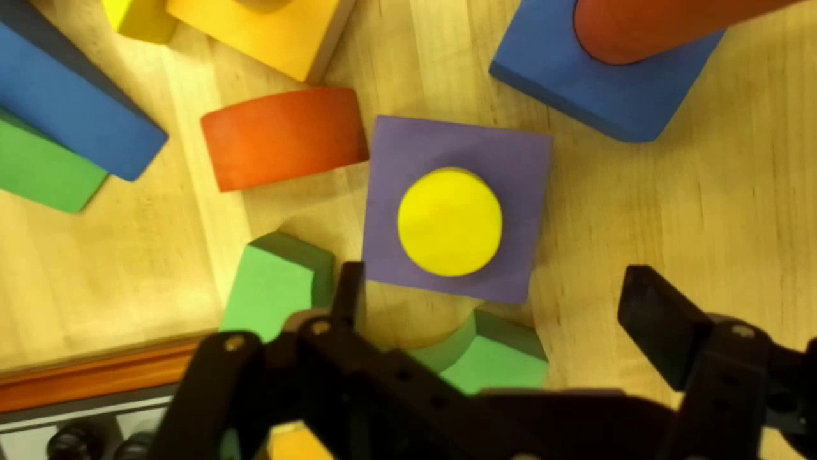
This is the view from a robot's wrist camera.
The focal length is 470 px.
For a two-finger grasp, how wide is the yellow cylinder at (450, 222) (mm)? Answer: Measured across, the yellow cylinder at (450, 222) comes to 38 mm.
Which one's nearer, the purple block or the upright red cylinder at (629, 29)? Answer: Comparing the purple block with the upright red cylinder at (629, 29), the nearer to the camera is the upright red cylinder.
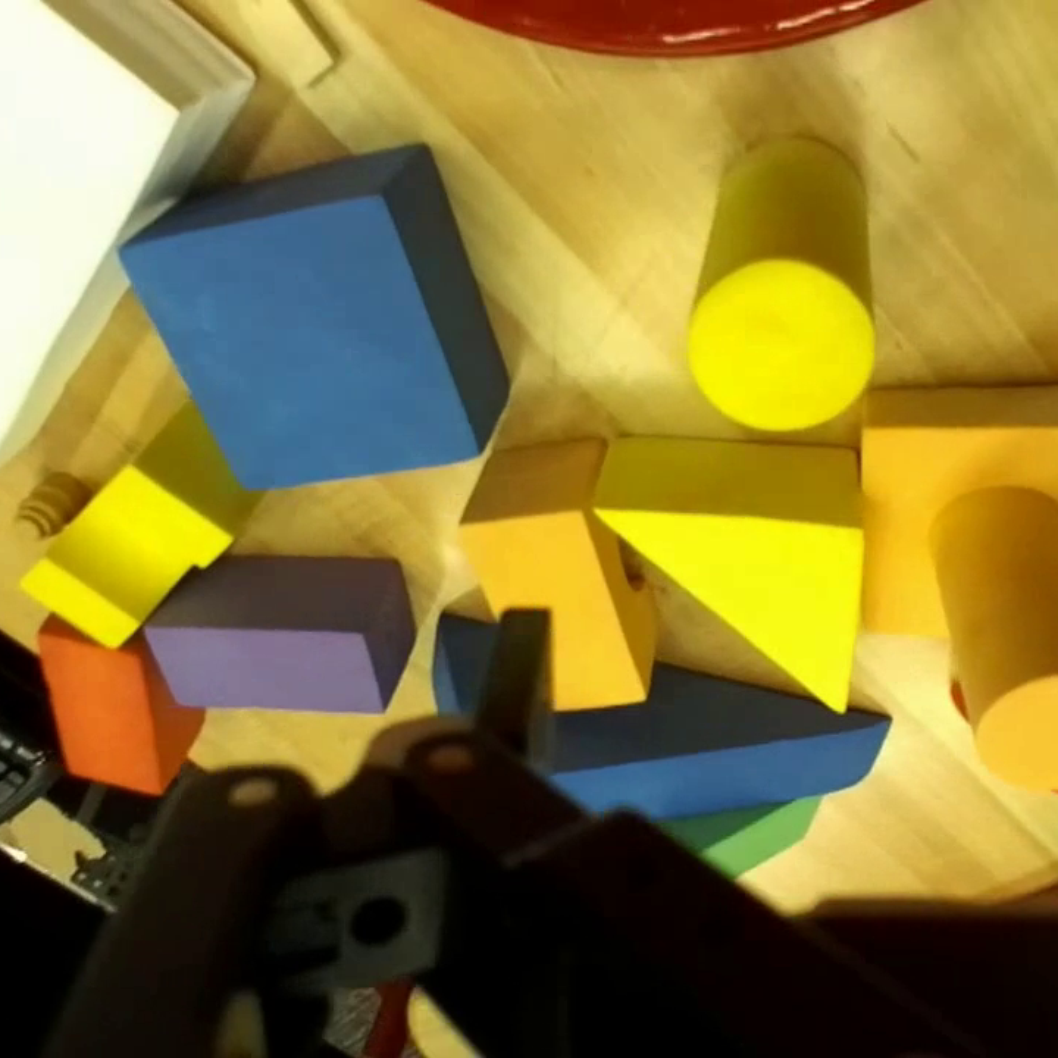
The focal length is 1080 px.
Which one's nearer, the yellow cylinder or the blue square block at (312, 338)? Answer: Comparing the yellow cylinder with the blue square block at (312, 338), the nearer to the camera is the yellow cylinder.
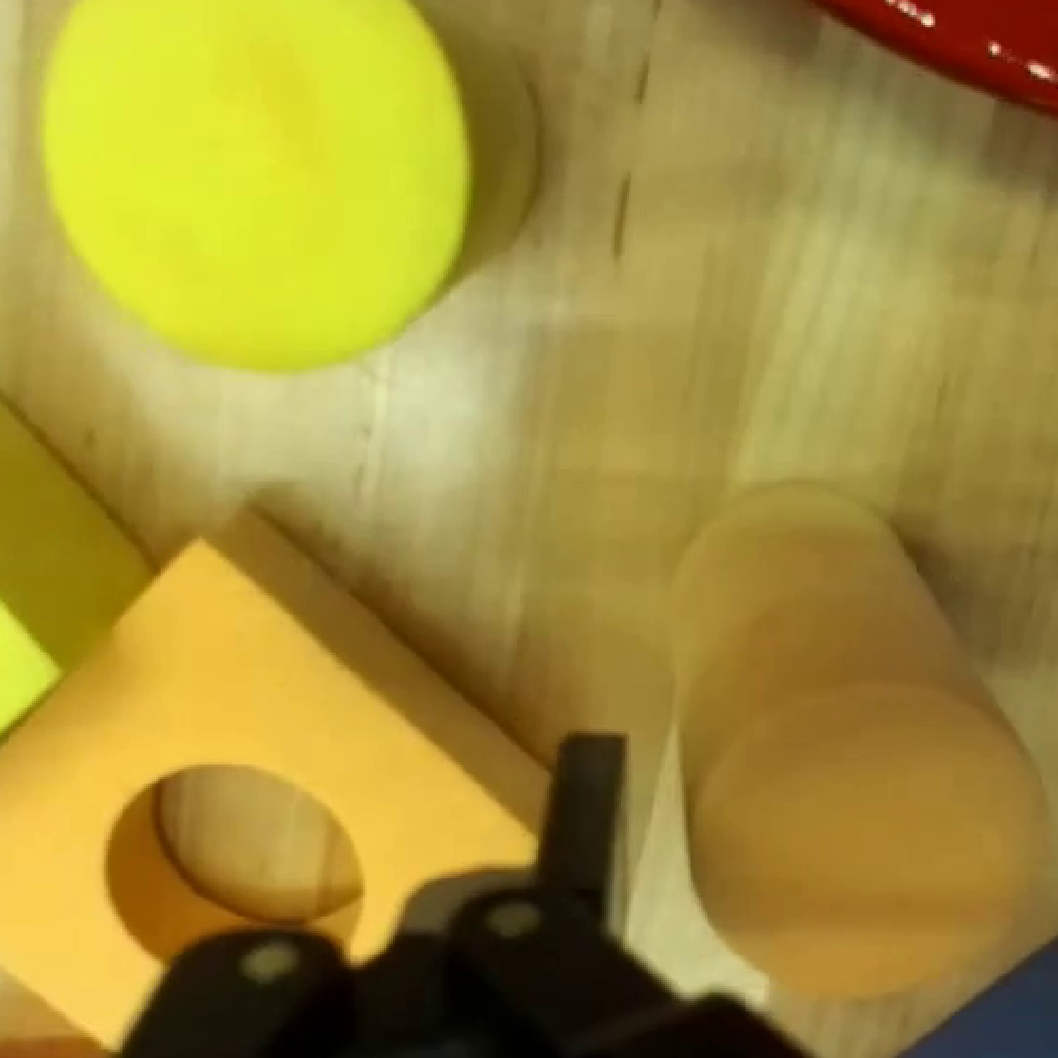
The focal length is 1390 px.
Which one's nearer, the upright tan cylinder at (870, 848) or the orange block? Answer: Comparing the upright tan cylinder at (870, 848) with the orange block, the nearer to the camera is the upright tan cylinder.
